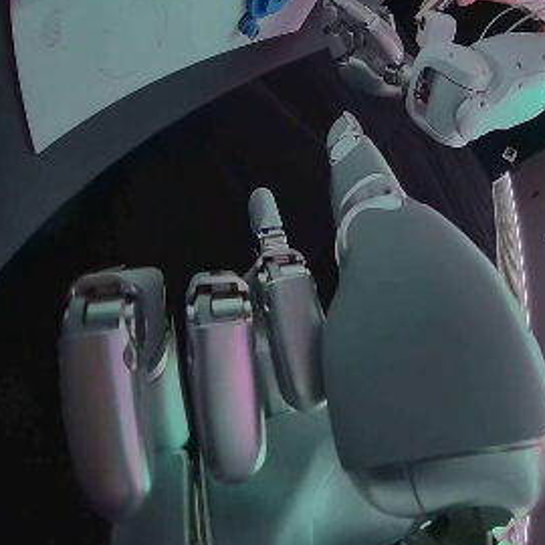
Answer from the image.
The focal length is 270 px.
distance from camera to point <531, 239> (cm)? 128.6 cm, roughly.
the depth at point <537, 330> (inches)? 38.3 in.
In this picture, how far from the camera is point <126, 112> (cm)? It's roughly 24.6 cm from the lens.
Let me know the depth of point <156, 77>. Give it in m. Roughly 0.233 m.
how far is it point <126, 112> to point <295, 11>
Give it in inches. Close to 10.1 in.
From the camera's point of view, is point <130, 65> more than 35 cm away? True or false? false
